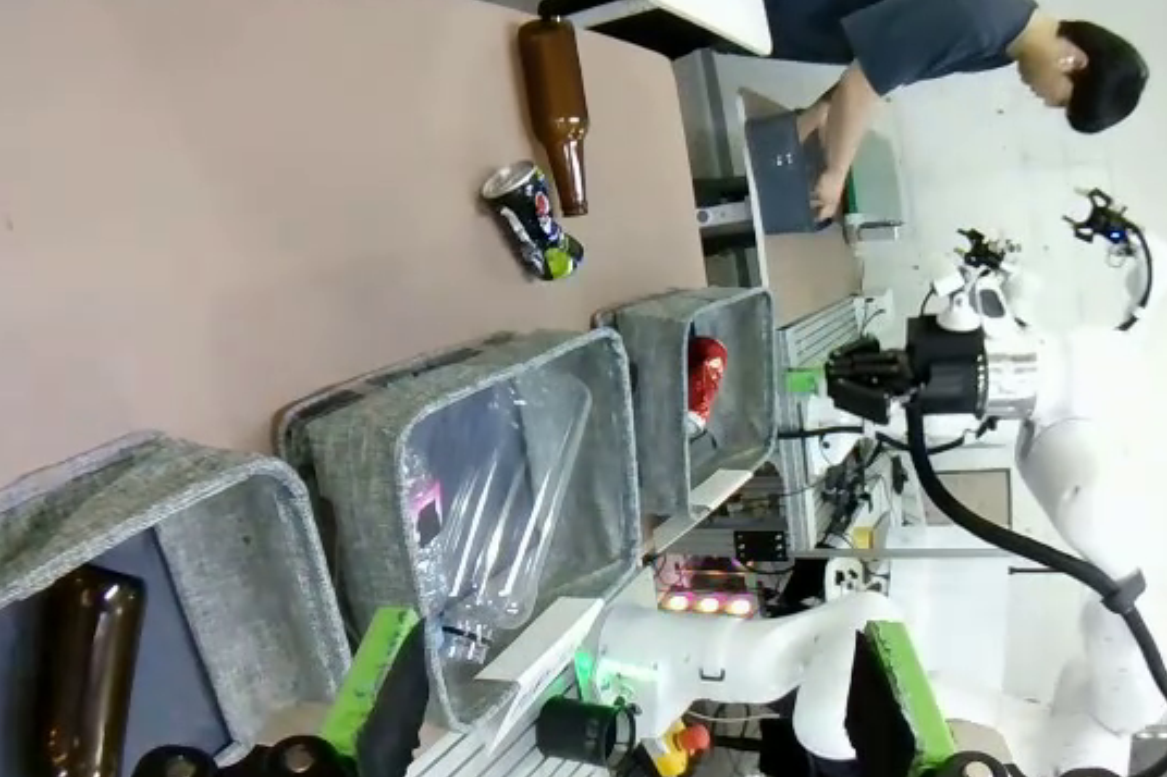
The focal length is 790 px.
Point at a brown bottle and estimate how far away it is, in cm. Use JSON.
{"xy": [551, 68], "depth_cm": 67.9}
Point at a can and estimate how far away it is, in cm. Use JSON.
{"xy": [517, 188], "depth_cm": 64.5}
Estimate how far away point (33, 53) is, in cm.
31.6
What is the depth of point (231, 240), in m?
0.44
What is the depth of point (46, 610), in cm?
33.3
